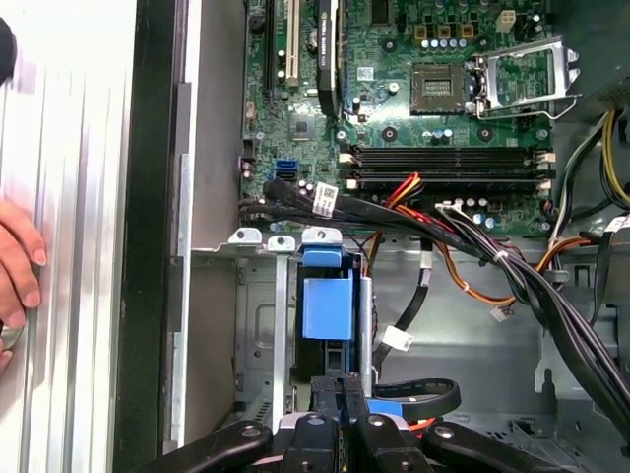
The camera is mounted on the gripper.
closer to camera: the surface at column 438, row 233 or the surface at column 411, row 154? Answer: The surface at column 438, row 233.
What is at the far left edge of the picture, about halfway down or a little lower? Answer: It is part of a person's hand.
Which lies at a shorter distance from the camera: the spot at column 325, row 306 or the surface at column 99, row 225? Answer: The spot at column 325, row 306.
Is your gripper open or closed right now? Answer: My gripper looks closed, with its fingers together.
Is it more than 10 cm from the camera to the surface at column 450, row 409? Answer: Yes.
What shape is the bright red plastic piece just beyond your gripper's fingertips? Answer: It's blue, not red, and roughly rectangular.
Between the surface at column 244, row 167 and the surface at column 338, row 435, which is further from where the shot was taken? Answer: The surface at column 244, row 167.
